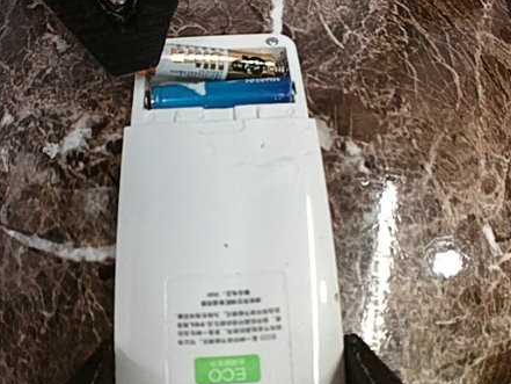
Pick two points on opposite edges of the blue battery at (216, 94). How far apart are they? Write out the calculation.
Actual size ≈ 4.4 cm
Edges: (145, 98), (293, 91)
Size in the image = √((293 - 145)² + (98 - 91)²) = 148 px
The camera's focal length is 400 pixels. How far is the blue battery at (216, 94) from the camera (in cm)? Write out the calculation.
Distance from the camera = focal length · actual size / size in the image = 400 · 4.4 / 148 = 11.9 cm
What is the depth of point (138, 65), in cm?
11.0
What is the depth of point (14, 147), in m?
0.126
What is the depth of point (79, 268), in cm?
10.8
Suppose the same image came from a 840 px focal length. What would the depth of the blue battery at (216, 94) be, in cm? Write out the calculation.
Distance from the camera = focal length · actual size / size in the image = 840 · 4.4 / 148 = 25.0 cm
